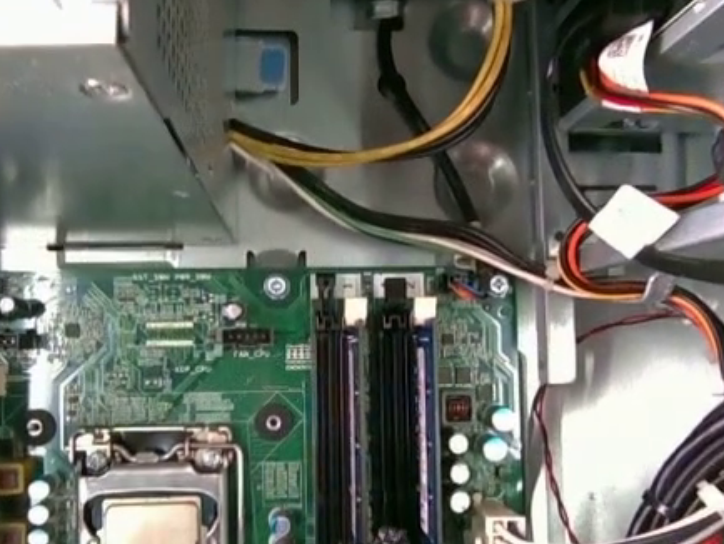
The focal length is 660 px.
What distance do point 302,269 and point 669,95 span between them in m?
0.114

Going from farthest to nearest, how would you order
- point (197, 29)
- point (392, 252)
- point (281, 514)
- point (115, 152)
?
point (392, 252) → point (281, 514) → point (197, 29) → point (115, 152)

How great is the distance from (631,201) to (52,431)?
0.177 metres

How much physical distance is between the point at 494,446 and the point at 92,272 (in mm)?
139

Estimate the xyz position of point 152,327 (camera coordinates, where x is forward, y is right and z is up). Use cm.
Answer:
(20.8, -6.7, -1.8)

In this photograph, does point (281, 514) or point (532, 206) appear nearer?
point (281, 514)

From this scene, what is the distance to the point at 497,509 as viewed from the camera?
7.85 inches

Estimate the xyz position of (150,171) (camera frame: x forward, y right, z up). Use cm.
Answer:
(12.7, -4.1, 1.9)

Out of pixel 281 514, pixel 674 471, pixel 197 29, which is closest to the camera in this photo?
pixel 197 29

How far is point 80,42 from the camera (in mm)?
73

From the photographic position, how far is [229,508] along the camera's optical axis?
20.2 centimetres

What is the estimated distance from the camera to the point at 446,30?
24.1 cm

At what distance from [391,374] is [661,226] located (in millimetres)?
92

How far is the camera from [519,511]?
0.691 feet

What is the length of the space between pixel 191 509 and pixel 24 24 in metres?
0.161

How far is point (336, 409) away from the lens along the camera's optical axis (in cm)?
20.8

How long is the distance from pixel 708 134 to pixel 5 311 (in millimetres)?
242

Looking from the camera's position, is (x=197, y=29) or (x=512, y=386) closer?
(x=197, y=29)

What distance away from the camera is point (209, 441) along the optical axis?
20.2 centimetres

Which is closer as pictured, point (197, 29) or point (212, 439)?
point (197, 29)

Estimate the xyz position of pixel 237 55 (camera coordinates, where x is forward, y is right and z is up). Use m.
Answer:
(0.230, -0.043, 0.074)

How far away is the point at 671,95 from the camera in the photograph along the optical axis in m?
0.162

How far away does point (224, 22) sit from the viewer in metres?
0.196
